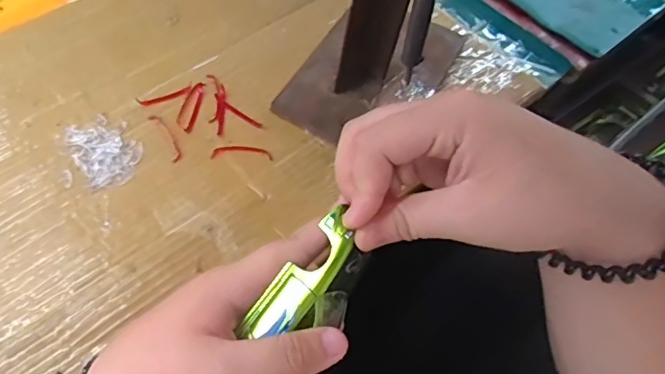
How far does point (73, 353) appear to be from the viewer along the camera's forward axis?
292 millimetres

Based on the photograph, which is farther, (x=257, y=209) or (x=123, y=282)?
(x=257, y=209)

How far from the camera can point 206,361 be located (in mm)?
230

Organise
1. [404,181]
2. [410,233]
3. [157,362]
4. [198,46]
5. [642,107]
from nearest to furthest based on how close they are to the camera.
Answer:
[157,362], [410,233], [404,181], [198,46], [642,107]

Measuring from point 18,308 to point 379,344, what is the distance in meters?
0.291

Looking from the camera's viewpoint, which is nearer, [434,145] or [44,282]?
[434,145]

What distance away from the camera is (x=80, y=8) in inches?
16.30

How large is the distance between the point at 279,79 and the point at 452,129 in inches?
8.32

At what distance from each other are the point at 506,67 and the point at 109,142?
328 millimetres

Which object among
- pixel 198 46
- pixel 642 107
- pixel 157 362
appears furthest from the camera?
pixel 642 107

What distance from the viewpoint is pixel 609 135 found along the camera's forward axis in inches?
23.92

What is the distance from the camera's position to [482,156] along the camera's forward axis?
231 mm

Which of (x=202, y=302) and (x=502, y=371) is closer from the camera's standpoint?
(x=202, y=302)

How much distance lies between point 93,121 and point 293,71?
163 mm

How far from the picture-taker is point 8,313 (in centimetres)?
29.5

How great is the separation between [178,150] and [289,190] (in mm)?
87

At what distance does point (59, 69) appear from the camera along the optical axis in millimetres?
385

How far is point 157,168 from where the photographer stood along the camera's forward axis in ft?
1.170

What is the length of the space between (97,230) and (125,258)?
0.030 m

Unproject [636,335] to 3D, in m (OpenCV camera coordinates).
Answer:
(0.164, 0.080, 0.324)

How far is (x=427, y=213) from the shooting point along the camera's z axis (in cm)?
24.8

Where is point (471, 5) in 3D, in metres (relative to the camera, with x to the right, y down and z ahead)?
(0.123, -0.167, 0.486)

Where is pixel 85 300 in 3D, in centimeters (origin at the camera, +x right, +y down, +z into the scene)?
(-15.5, 7.1, 30.4)
